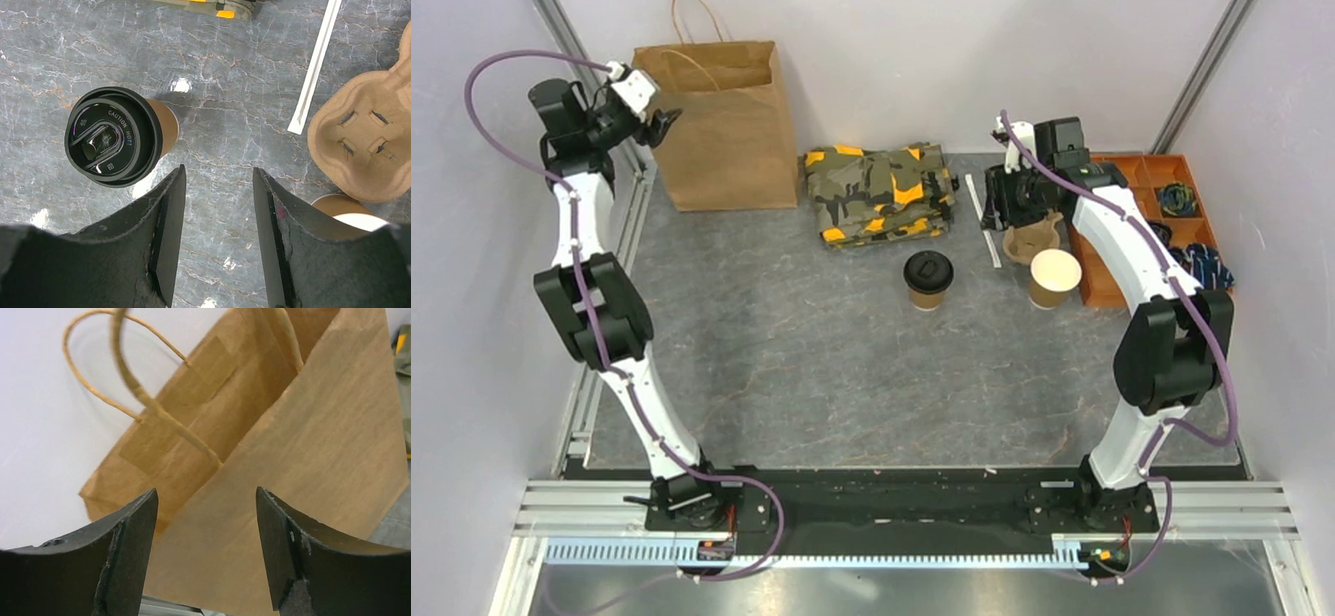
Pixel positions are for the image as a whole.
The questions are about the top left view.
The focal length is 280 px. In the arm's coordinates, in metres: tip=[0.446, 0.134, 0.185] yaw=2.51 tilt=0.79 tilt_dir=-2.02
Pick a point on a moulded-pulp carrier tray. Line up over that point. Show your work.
Moulded-pulp carrier tray: at (386, 134)
Spot straight below the gripper: (247, 140)
Error right in the image: about 0.142 m
Error up in the image: about 0.009 m
Image right, in the arm's axes = (cos(yaw), sin(yaw)) = (cos(2.51), sin(2.51)) = (-0.807, 0.590)
Image up, in the arm's axes = (-sin(yaw), cos(yaw)) = (-0.590, -0.807)
Move = error right * image right + error up * image up = 0.142 * (-0.807, 0.590) + 0.009 * (-0.590, -0.807) = (-0.120, 0.077) m
Target = tip + move = (0.446, 0.134) + (-0.120, 0.077) = (0.326, 0.211) m
Distance to move = sqrt((-0.120)^2 + 0.077^2) = 0.143 m
Lined up before moving (within 0.02 m)? 0.143 >= 0.02, so no
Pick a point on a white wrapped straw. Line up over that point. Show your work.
White wrapped straw: at (321, 47)
Spot straight below the gripper: (247, 140)
Error right in the image: about 0.076 m
Error up in the image: about 0.098 m
Image right, in the arm's axes = (cos(yaw), sin(yaw)) = (cos(2.51), sin(2.51)) = (-0.807, 0.590)
Image up, in the arm's axes = (-sin(yaw), cos(yaw)) = (-0.590, -0.807)
Move = error right * image right + error up * image up = 0.076 * (-0.807, 0.590) + 0.098 * (-0.590, -0.807) = (-0.119, -0.034) m
Target = tip + move = (0.446, 0.134) + (-0.119, -0.034) = (0.327, 0.100) m
Distance to move = sqrt((-0.119)^2 + (-0.034)^2) = 0.124 m
Lined up before moving (within 0.02 m)? 0.124 >= 0.02, so no
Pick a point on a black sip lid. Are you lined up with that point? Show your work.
Black sip lid: at (112, 137)
Spot straight below the gripper: (247, 140)
Error right in the image: about -0.103 m
Error up in the image: about 0.012 m
Image right, in the arm's axes = (cos(yaw), sin(yaw)) = (cos(2.51), sin(2.51)) = (-0.807, 0.590)
Image up, in the arm's axes = (-sin(yaw), cos(yaw)) = (-0.590, -0.807)
Move = error right * image right + error up * image up = -0.103 * (-0.807, 0.590) + 0.012 * (-0.590, -0.807) = (0.076, -0.070) m
Target = tip + move = (0.446, 0.134) + (0.076, -0.070) = (0.522, 0.064) m
Distance to move = sqrt(0.076^2 + (-0.070)^2) = 0.103 m
Lined up (within 0.02 m)? 0.103 >= 0.02, so no
